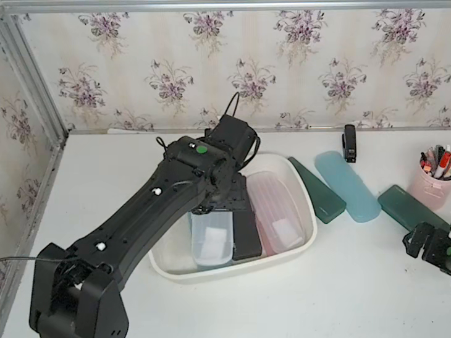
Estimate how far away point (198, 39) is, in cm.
106.7
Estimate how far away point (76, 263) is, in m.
0.482
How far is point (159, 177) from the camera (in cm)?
57.1
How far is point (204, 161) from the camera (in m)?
0.600
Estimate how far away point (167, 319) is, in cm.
111.4
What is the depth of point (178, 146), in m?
0.623
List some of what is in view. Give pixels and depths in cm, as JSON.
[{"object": "pink pen cup", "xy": [439, 167], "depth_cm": 101.5}, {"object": "small black device", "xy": [349, 141], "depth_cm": 117.0}]
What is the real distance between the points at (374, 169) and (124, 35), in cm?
69.5
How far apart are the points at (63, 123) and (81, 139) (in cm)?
6.8
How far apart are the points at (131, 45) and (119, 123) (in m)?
0.255
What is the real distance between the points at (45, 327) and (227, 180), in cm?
28.5
